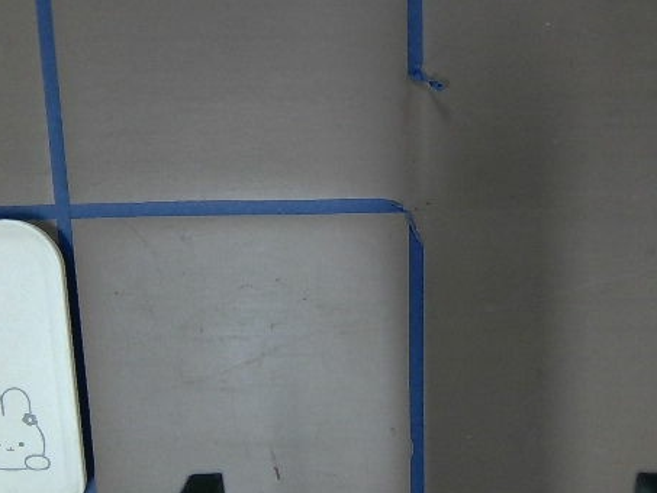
From where the picture was taken, point (438, 303) is about 463 millimetres away.
Point (244, 412) sits 489 millimetres from the camera.
From where the picture was taken, point (97, 277) is about 480 millimetres away.
Taking depth into account, point (264, 139) and point (244, 412) are 194 millimetres apart.
